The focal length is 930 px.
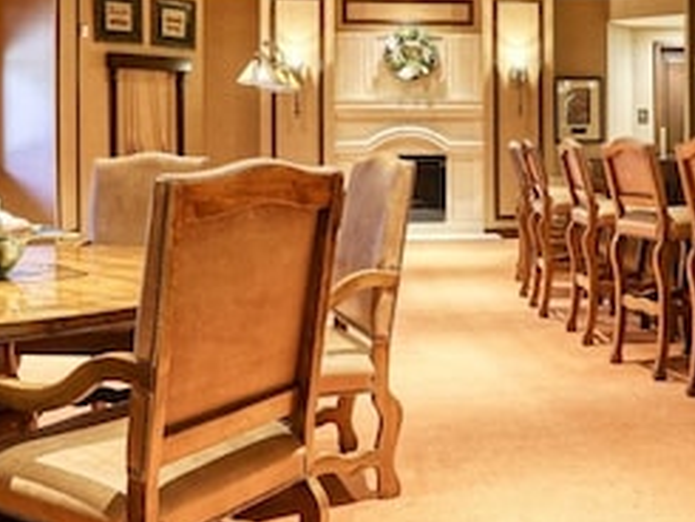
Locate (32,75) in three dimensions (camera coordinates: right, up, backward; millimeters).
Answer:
(-2751, 1680, -8592)

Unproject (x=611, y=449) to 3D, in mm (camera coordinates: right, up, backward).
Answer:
(907, -638, -3152)

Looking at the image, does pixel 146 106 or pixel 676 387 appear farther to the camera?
pixel 146 106

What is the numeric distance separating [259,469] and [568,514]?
3.60ft

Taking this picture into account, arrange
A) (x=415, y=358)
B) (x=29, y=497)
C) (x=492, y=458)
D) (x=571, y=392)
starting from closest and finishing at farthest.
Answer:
(x=29, y=497) → (x=492, y=458) → (x=571, y=392) → (x=415, y=358)

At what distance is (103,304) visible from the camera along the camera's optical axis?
2.02 meters

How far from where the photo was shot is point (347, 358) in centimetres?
272

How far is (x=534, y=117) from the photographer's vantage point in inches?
417

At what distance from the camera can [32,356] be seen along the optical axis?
2783mm

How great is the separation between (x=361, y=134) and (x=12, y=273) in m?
8.40

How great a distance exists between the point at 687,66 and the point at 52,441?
9.41 m

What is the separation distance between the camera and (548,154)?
429 inches

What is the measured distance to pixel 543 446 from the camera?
3.22 m

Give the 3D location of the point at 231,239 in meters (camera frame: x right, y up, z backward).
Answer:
(-0.20, 0.04, -1.69)

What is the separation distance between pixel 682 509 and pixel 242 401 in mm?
1435

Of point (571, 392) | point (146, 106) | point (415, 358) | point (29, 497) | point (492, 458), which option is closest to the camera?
point (29, 497)

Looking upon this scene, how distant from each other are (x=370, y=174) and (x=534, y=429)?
1153 millimetres

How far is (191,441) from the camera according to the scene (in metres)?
1.74

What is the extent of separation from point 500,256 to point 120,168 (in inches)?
229

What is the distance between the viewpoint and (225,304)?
1.73 metres

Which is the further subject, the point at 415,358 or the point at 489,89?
the point at 489,89

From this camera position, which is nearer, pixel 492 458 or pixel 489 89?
pixel 492 458

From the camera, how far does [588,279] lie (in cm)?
483
